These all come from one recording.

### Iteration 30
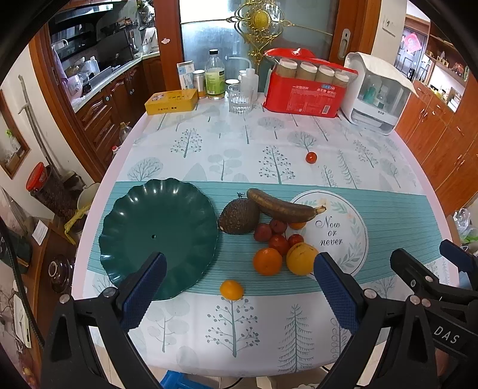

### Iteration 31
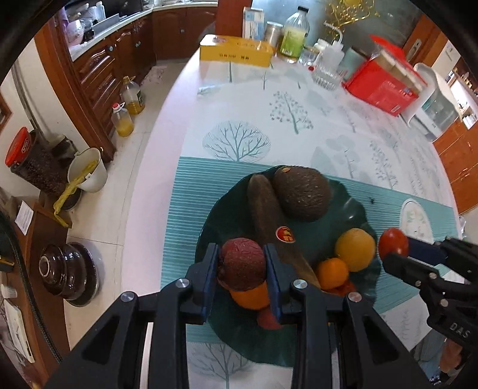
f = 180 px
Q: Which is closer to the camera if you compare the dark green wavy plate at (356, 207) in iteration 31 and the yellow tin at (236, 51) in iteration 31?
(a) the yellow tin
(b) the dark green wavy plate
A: b
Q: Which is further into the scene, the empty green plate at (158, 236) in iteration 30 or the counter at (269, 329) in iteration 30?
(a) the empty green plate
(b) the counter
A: a
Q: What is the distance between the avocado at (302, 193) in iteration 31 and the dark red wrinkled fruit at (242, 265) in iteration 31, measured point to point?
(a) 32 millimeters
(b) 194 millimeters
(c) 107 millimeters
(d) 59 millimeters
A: c
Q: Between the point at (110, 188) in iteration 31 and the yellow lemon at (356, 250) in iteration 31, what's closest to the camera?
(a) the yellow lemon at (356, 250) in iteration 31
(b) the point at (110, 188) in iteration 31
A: a
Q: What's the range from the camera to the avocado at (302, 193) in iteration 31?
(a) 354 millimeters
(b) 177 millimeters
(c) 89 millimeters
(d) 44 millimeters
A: b
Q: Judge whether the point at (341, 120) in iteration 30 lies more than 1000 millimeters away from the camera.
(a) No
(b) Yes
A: a
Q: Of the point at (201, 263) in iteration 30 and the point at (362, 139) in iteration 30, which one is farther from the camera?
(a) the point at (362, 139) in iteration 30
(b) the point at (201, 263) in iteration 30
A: a
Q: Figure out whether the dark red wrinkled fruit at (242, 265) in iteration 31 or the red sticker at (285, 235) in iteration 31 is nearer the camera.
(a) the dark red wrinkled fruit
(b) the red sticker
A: a
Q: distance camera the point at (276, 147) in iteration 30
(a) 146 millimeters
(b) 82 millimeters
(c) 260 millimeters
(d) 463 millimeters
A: d
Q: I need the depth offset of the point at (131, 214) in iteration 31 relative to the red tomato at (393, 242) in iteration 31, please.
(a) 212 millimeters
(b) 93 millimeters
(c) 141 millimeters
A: b
